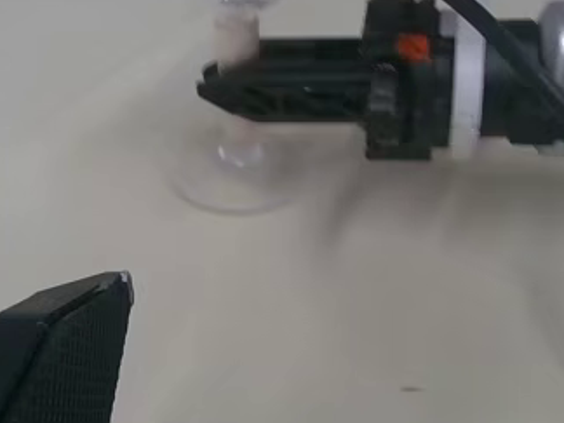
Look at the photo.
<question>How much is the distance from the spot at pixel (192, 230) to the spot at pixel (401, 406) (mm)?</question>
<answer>The distance is about 114 mm.</answer>
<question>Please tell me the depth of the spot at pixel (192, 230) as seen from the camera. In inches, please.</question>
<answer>It's about 11.5 in away.</answer>
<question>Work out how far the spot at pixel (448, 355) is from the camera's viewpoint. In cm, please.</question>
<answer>It's 25.4 cm away.</answer>
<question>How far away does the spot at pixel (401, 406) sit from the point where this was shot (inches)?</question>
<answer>9.3 in.</answer>
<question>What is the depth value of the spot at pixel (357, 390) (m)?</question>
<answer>0.242 m or so.</answer>
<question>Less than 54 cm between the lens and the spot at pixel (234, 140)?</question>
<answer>yes</answer>
